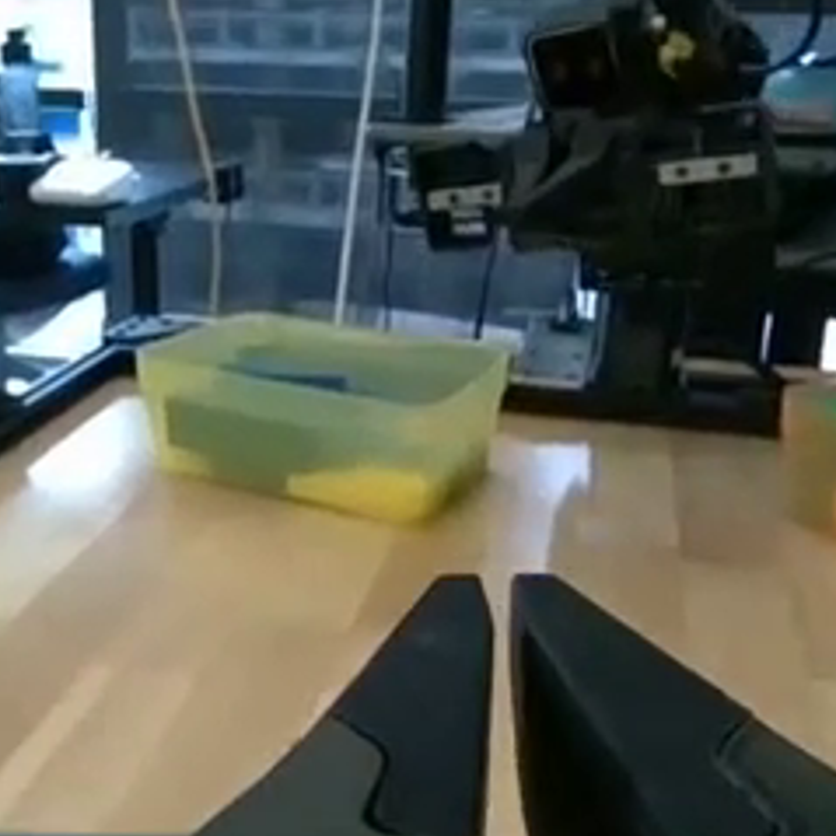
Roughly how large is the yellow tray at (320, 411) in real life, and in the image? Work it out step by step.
Real size ≈ 19.1 cm
Edge pixels: (143, 394), (490, 437)
Size in pixels = √((490 − 143)² + (437 − 394)²) = 350 px
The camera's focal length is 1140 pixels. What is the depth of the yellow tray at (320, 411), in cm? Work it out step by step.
Depth = focal length × real size ÷ size in pixels = 1140 × 19.1 ÷ 350 = 62.2 cm
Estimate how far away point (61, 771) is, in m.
0.379
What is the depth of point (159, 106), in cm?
353.0
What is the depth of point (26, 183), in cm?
208.0
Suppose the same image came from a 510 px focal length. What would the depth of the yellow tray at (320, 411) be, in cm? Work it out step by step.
Depth = focal length × real size ÷ size in pixels = 510 × 19.1 ÷ 350 = 27.8 cm
